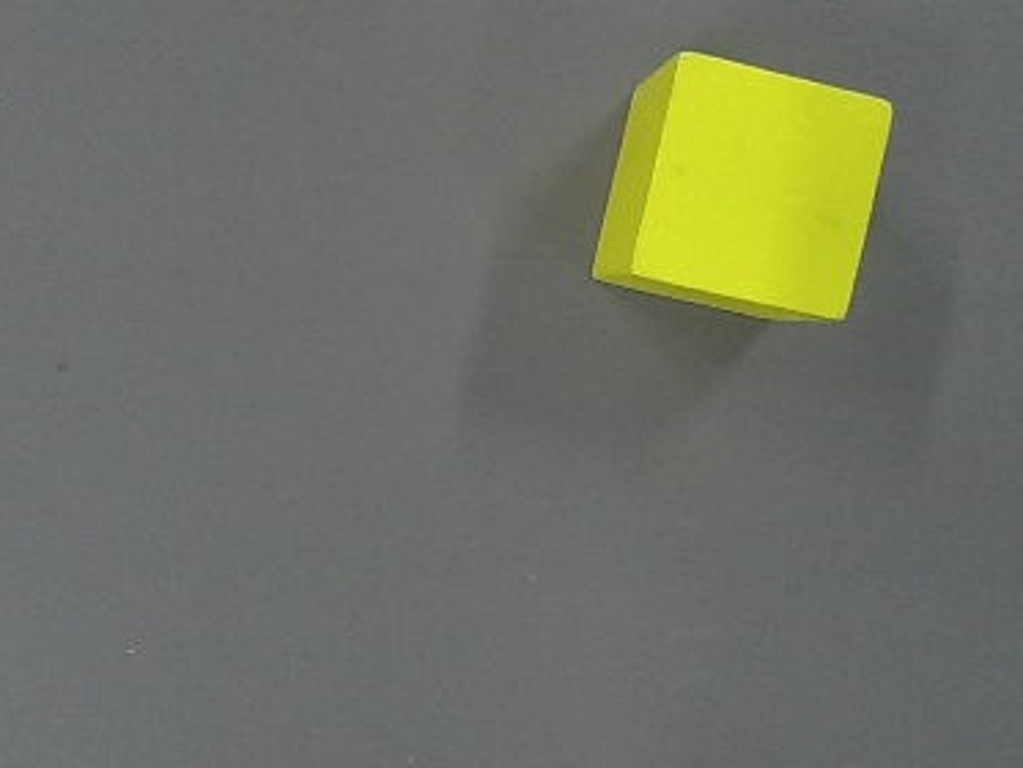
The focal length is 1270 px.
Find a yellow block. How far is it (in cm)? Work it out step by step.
Pixel: (747, 171)
Endpoints: (618, 159), (869, 219)
Apparent size = sqrt((869 - 618)^2 + (219 - 159)^2) = 258 px
True size ≈ 6.1 cm
Depth = focal length * true size / apparent size = 1270 * 6.1 / 258 = 30.0 cm
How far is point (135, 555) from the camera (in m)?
0.31
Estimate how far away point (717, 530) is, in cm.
32.9
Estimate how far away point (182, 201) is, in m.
0.31
